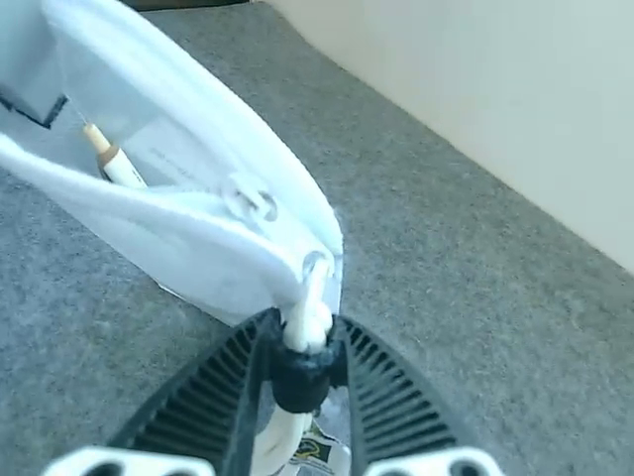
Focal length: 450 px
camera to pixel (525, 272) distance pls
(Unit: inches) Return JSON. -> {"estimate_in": 14.1}
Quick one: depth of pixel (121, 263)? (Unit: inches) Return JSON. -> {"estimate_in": 11.5}
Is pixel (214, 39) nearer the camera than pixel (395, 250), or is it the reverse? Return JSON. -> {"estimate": "pixel (395, 250)"}
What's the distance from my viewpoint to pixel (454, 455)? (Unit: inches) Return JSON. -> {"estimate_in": 2.9}
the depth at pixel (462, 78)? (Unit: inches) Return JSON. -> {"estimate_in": 17.8}
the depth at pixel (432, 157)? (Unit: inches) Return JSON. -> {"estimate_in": 17.6}
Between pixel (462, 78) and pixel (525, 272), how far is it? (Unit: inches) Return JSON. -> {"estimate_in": 8.3}
